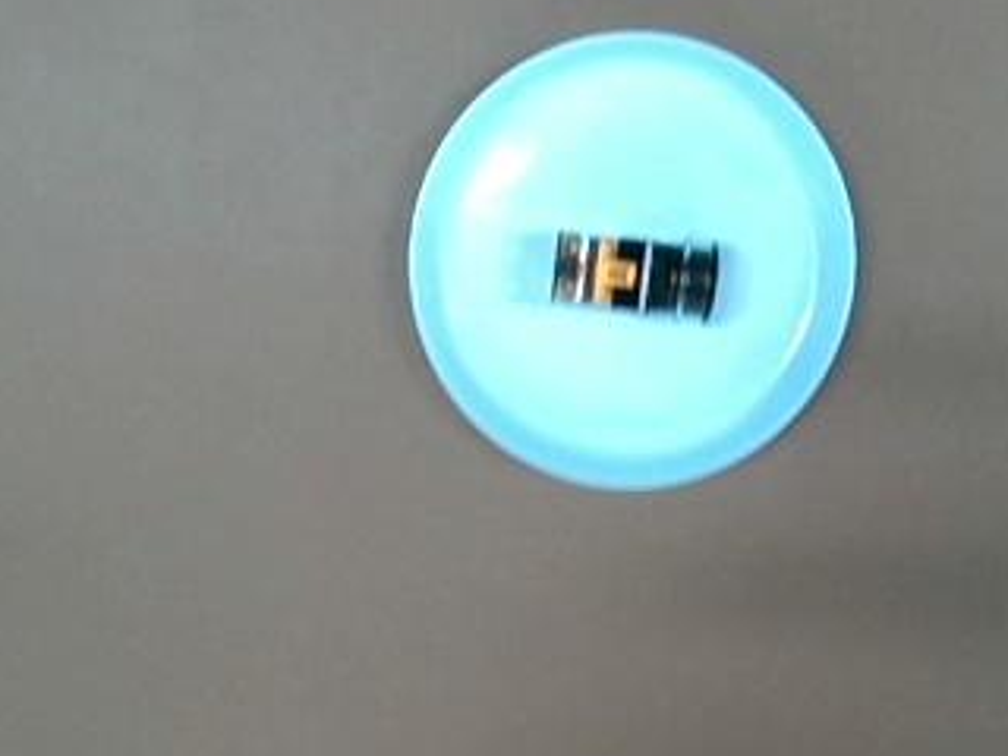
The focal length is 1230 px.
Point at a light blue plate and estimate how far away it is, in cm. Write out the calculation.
Location: (622, 133)
Endpoints: (633, 33), (633, 486)
Span in the image = 486 - 33 = 453 px
True span ~ 18.6 cm
Distance from the camera = focal length * true span / span in the image = 1230 * 18.6 / 453 = 50.5 cm
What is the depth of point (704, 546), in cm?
55.2
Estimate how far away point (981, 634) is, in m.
0.558
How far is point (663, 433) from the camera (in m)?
0.535
